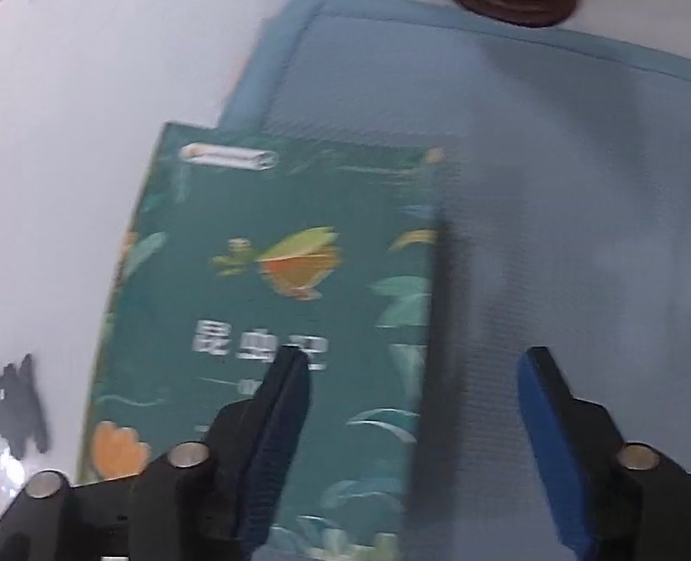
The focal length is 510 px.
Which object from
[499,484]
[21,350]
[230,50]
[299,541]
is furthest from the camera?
[230,50]

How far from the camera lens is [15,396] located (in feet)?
1.071

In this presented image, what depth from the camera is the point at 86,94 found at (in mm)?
404

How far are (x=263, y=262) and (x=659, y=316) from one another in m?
0.261

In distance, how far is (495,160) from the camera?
343 millimetres

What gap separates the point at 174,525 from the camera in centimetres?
6.9

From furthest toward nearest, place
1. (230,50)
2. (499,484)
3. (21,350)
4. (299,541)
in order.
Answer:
(230,50)
(21,350)
(499,484)
(299,541)

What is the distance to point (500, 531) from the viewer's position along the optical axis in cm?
27.3

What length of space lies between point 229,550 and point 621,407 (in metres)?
0.292

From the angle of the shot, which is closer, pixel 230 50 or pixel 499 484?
pixel 499 484

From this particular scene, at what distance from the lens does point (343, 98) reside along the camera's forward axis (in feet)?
1.199

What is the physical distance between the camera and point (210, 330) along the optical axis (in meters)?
0.260

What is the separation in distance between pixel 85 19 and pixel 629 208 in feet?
1.793

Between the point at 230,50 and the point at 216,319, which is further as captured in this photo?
the point at 230,50

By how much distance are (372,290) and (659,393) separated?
0.206m

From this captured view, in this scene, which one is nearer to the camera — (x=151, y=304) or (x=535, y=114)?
(x=151, y=304)

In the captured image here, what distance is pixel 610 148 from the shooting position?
340 millimetres

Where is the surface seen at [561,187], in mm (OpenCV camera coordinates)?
(152, -64, 333)

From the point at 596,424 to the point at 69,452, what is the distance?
349 millimetres

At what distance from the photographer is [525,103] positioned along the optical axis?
0.356 metres

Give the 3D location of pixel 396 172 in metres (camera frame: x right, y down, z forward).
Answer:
(0.028, -0.060, 0.279)

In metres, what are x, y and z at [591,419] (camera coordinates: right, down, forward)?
(0.046, 0.028, 0.087)

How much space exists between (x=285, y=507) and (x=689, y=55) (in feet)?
1.645
